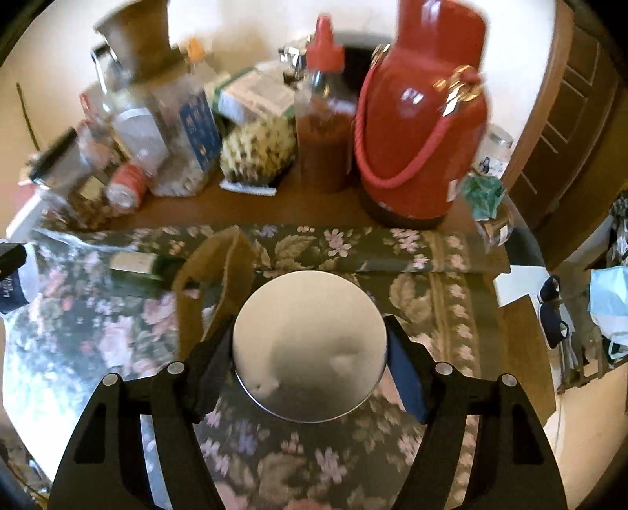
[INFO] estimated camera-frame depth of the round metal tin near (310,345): 4 inches
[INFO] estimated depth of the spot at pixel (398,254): 8 inches
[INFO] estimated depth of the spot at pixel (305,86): 7 inches
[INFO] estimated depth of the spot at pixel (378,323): 4 inches
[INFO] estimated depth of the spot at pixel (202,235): 8 inches
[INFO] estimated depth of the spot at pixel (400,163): 7 inches
